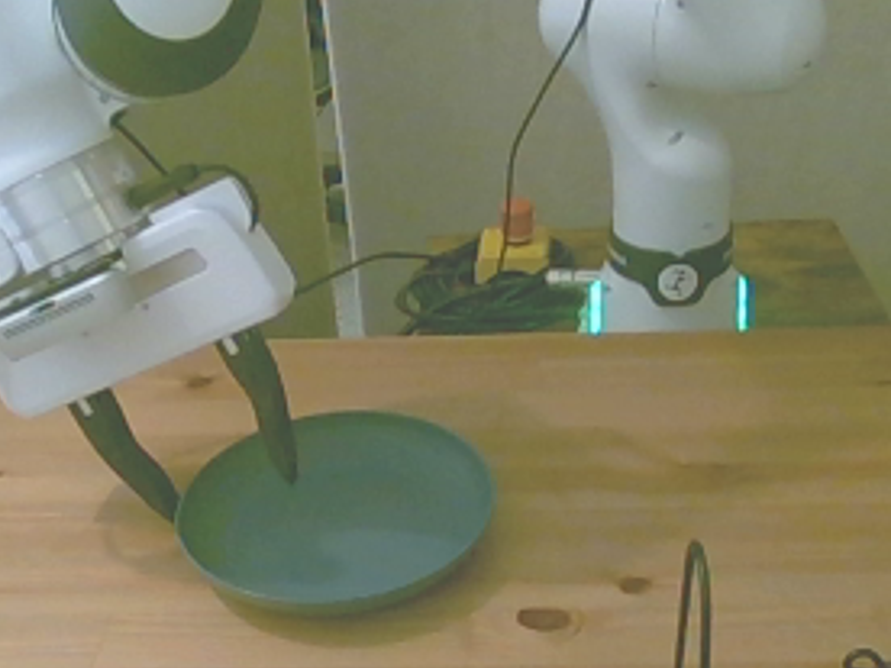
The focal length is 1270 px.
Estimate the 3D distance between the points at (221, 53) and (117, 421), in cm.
24.9
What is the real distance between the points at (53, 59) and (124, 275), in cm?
12.2
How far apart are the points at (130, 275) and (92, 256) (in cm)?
2.4
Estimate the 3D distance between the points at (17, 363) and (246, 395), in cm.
14.1
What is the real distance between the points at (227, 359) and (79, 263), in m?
0.098
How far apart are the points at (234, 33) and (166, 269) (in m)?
0.146
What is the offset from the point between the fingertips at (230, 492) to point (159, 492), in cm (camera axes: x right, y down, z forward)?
-4.5, 0.0, 0.2
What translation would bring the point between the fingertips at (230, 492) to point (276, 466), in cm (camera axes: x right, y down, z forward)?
3.3, -1.7, -2.7
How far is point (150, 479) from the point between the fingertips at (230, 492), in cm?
5.0
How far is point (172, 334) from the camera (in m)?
0.732
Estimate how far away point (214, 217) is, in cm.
69.8
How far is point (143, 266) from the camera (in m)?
0.721
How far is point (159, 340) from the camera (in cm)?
73.5
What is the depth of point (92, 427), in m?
0.778
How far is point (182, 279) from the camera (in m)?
0.717
